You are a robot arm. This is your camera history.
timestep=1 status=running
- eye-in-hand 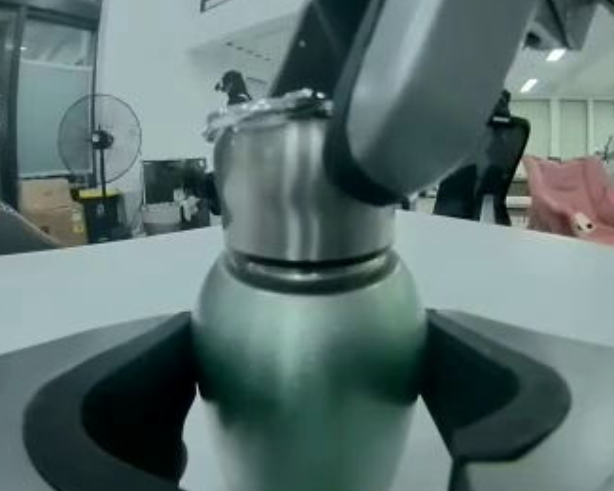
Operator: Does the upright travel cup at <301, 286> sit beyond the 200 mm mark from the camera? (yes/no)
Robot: No
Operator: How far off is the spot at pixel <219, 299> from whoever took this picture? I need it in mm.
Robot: 80
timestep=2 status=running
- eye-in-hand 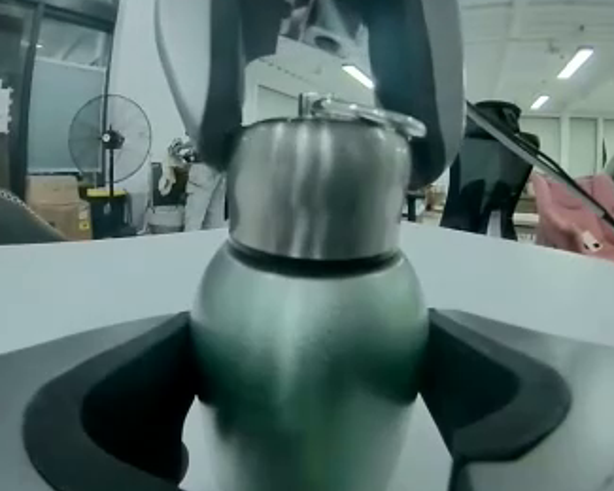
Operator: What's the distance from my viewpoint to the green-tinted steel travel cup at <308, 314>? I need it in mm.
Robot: 74
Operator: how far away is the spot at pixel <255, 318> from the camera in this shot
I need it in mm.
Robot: 77
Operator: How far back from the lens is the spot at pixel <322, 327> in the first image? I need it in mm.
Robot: 73
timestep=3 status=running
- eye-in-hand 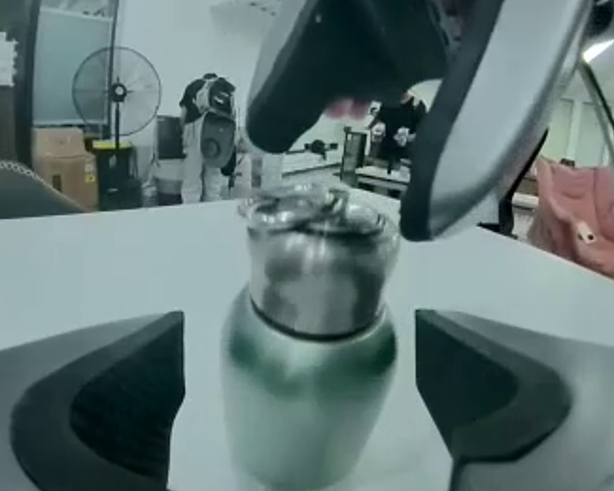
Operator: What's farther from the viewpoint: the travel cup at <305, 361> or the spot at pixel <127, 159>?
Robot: spot at pixel <127, 159>
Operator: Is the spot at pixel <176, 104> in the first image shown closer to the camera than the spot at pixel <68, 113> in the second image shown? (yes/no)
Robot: No
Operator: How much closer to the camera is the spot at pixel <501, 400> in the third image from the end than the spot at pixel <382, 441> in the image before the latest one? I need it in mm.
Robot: 26
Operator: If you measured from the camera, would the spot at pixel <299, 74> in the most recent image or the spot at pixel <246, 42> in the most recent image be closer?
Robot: spot at pixel <299, 74> in the most recent image
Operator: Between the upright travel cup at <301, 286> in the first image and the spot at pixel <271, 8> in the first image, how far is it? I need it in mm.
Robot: 3397
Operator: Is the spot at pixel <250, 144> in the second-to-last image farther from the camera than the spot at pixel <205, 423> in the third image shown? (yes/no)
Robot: No
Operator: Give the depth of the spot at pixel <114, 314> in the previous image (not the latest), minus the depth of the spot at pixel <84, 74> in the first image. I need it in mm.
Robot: -2087
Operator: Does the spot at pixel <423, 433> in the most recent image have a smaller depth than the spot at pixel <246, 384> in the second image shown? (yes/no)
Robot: No
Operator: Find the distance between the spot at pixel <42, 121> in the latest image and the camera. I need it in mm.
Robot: 2107
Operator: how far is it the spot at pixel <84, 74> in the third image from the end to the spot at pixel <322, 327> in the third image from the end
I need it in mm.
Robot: 3839
